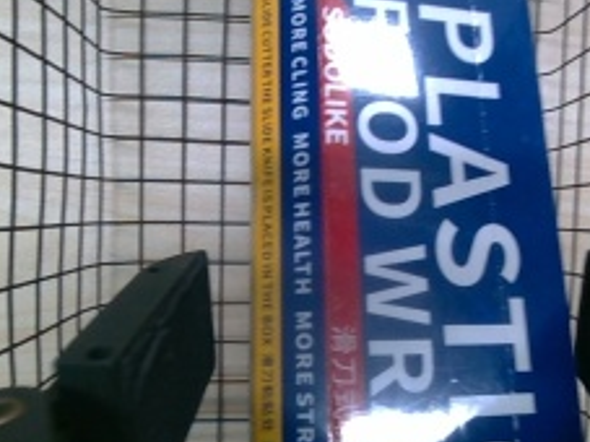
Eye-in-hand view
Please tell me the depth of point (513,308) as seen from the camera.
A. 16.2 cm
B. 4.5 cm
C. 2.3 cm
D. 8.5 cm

D. 8.5 cm

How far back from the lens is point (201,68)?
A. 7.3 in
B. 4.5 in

A. 7.3 in

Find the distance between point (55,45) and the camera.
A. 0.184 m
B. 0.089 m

A. 0.184 m

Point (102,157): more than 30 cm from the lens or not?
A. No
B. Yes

A. No

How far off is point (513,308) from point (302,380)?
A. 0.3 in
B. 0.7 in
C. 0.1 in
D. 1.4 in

D. 1.4 in

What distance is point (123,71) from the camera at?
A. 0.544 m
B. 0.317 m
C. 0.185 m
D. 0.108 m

C. 0.185 m

